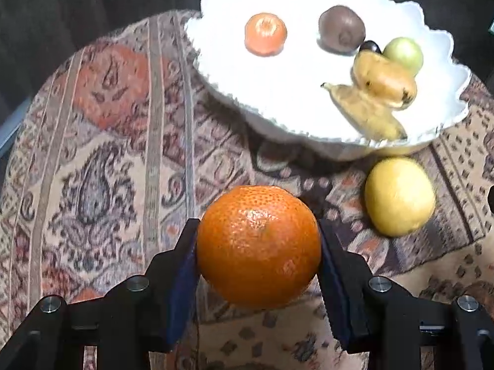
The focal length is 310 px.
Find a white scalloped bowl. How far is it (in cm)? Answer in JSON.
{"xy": [276, 93], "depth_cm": 29.7}
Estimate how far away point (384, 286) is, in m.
0.071
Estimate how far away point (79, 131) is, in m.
0.263
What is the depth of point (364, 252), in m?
0.217
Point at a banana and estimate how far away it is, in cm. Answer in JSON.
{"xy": [367, 113], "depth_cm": 25.1}
